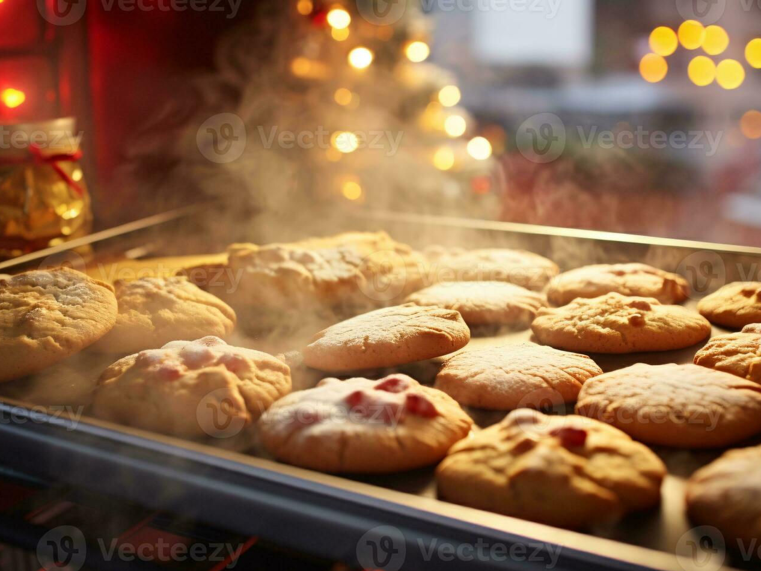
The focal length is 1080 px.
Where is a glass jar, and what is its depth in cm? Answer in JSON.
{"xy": [6, 192], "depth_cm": 58.7}
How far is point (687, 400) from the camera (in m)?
0.423
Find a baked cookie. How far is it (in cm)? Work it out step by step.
Position in the image: (553, 470)
Endpoints: (439, 466), (662, 475)
Apparent span = √((662 - 439)² + (475 - 466)²) = 223 px
Physical span ≈ 7.8 cm
Depth = focal length · physical span / apparent span = 1080 · 7.8 / 223 = 37.8 cm
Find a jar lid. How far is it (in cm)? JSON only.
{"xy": [6, 136], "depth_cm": 58.0}
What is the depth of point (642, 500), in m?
0.376
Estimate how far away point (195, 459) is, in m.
0.383
